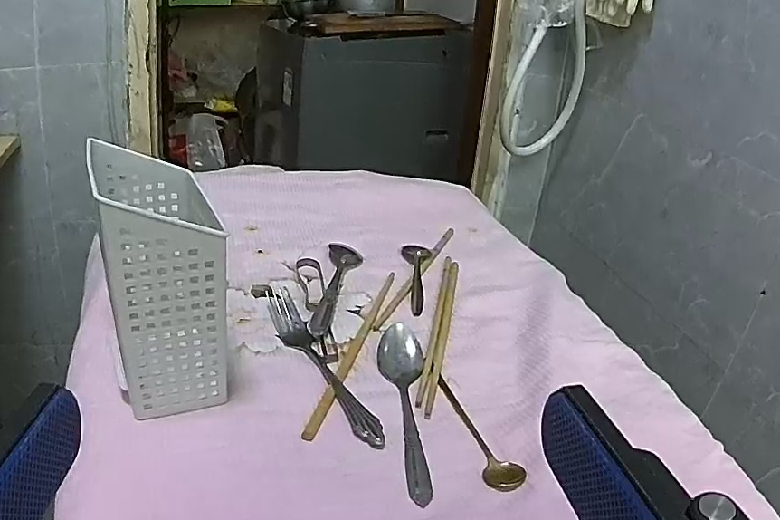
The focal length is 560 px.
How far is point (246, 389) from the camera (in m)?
0.397
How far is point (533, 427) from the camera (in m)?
0.367
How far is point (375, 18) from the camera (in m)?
1.400
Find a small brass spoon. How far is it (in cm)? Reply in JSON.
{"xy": [479, 437], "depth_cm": 36.0}
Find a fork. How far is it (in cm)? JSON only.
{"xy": [310, 356], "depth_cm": 43.2}
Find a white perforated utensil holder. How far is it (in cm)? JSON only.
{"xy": [166, 287], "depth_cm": 32.0}
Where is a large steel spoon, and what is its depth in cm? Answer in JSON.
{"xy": [403, 376], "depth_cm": 41.1}
